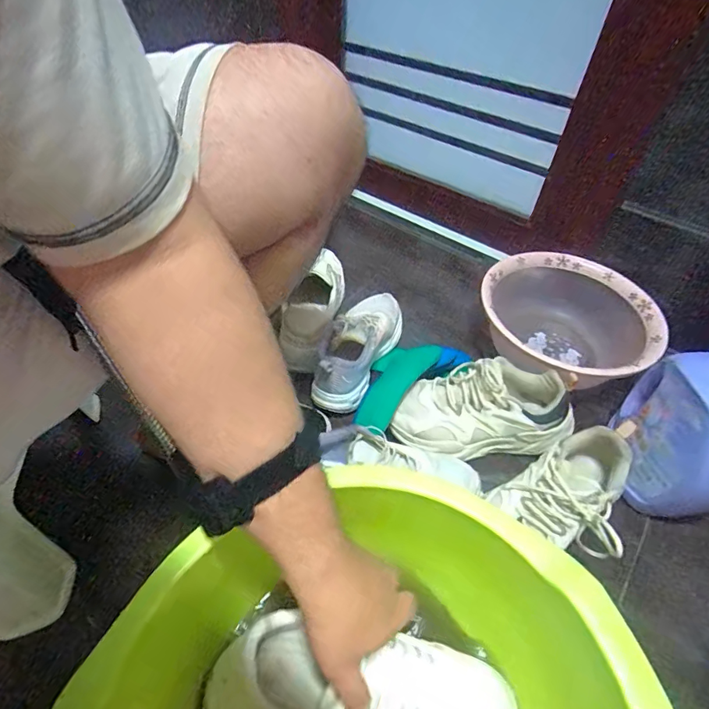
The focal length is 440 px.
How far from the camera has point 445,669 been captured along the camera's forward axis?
15.73 inches

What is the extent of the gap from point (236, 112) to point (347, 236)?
0.666m

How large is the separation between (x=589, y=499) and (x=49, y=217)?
570 mm

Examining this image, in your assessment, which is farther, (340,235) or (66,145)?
(340,235)

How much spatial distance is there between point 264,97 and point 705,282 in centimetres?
84.7

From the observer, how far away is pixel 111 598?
0.513 metres

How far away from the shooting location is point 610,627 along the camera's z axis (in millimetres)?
333

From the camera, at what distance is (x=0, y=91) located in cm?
16.0

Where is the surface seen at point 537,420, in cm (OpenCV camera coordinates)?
(25.6, 9.2, 60.8)

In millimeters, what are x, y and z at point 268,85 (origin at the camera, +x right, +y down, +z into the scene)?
(-65, -202, 327)

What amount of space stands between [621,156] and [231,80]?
588 mm

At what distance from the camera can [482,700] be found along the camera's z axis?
0.395 metres

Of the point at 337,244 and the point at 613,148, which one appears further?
the point at 337,244

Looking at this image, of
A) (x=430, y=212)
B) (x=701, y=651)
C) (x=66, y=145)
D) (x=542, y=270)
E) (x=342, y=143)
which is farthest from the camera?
(x=430, y=212)

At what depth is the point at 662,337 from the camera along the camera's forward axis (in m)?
0.692

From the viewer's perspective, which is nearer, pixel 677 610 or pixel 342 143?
pixel 342 143

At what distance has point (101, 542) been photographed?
0.527 meters

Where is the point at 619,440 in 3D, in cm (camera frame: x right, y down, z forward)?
(33.8, 10.9, 55.5)

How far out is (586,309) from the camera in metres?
0.811

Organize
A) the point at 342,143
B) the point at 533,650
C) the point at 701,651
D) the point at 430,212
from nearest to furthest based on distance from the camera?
1. the point at 342,143
2. the point at 533,650
3. the point at 701,651
4. the point at 430,212

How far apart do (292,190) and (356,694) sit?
0.384m

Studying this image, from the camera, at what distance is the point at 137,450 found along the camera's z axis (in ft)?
1.779

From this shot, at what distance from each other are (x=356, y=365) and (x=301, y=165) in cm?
34.6
